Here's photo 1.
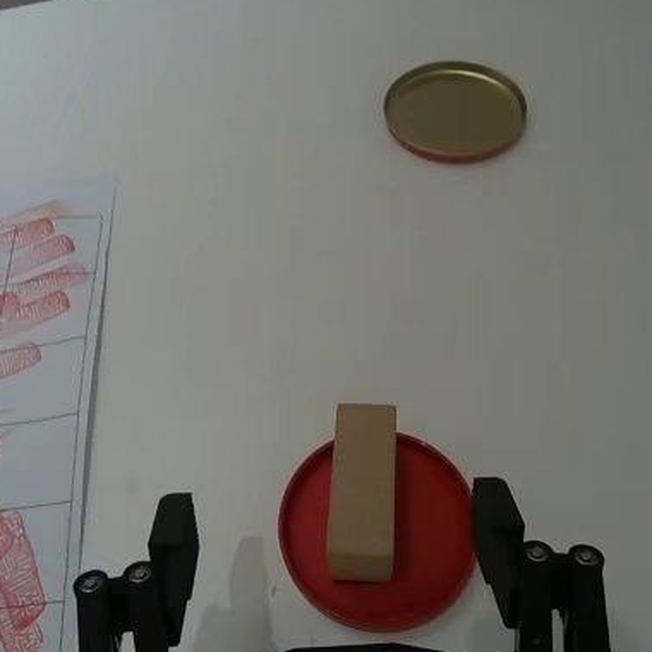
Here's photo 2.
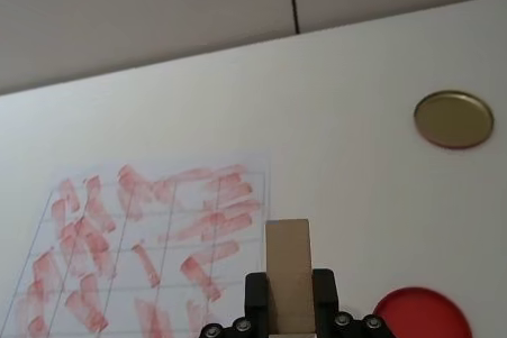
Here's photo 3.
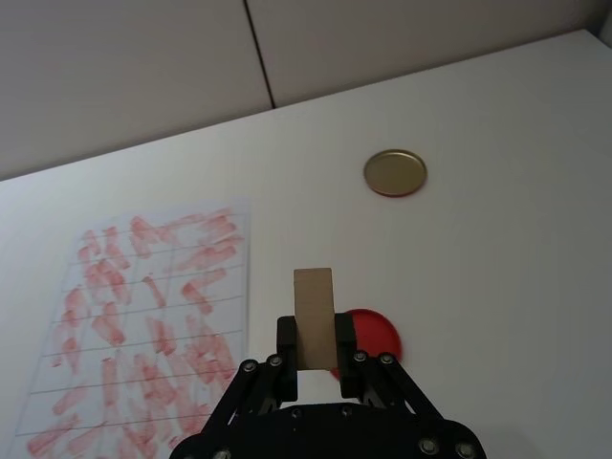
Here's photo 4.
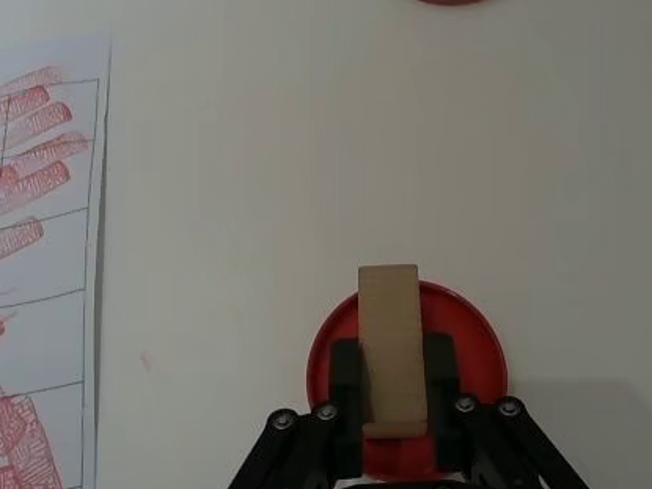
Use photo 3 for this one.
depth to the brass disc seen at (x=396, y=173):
40 centimeters
